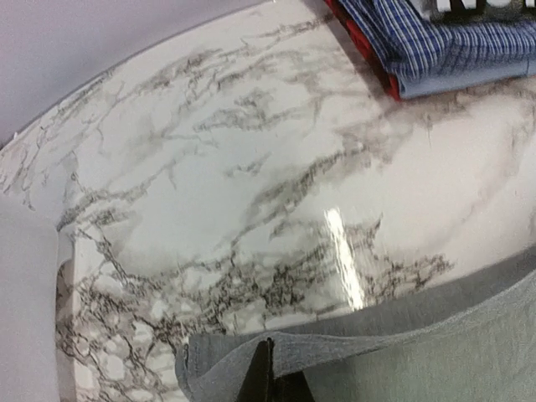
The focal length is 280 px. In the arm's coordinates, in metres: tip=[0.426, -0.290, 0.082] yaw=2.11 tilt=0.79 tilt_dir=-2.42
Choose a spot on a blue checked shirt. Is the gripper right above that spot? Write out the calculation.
Blue checked shirt: at (414, 48)
Going straight down, the gripper lands at: (298, 333)
Offset right in the image ≈ 0.081 m
Offset up in the image ≈ 0.145 m
Image right, in the arm's axes = (cos(yaw), sin(yaw)) = (cos(2.11), sin(2.11)) = (-0.513, 0.858)
Image up, in the arm's axes = (-sin(yaw), cos(yaw)) = (-0.858, -0.513)
Move = offset right * image right + offset up * image up = 0.081 * (-0.513, 0.858) + 0.145 * (-0.858, -0.513) = (-0.166, -0.005) m
Goal = tip + move = (0.426, -0.290) + (-0.166, -0.005) = (0.260, -0.295) m
Length of the move = sqrt((-0.166)^2 + (-0.005)^2) = 0.166 m
Lined up (within 0.02 m)? 0.166 >= 0.02, so no
